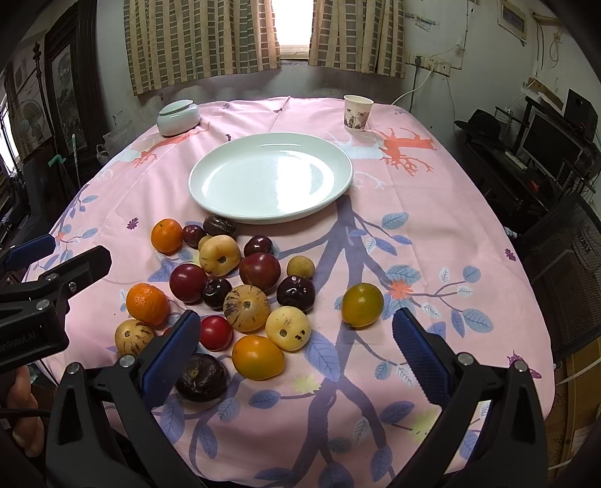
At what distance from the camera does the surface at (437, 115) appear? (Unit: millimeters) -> About 1006 mm.
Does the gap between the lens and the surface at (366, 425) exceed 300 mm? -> No.
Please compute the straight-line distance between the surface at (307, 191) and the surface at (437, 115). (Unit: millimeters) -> About 1242 mm.
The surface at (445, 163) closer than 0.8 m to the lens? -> Yes.
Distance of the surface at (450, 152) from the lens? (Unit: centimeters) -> About 114.7 cm from the camera.
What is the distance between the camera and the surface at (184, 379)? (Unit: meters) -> That's 0.148 m.
